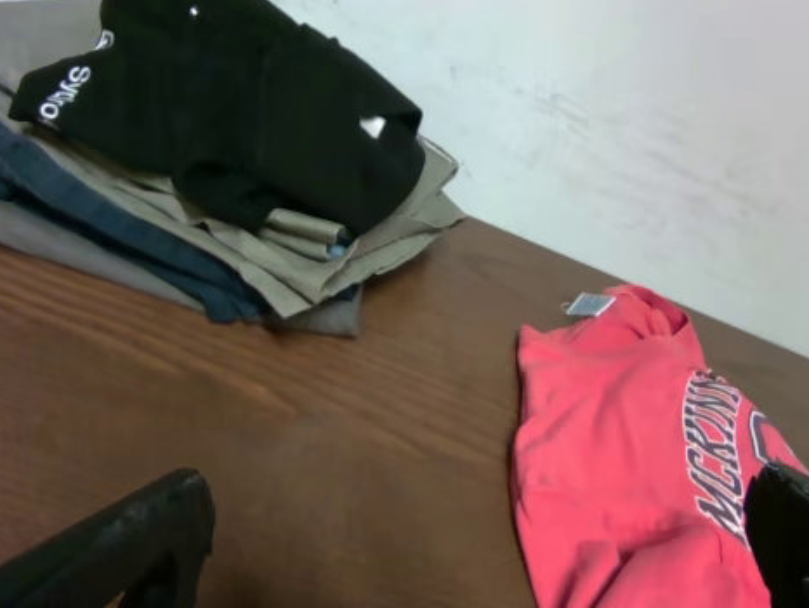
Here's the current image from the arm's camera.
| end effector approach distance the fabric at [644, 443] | 22.7 centimetres |
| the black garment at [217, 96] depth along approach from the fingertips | 27.5 centimetres |
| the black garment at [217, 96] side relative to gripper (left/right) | left |
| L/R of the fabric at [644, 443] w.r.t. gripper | right |
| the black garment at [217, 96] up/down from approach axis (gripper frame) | 3.3 centimetres up |
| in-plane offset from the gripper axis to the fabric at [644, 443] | 11.1 centimetres right / 18.5 centimetres down |
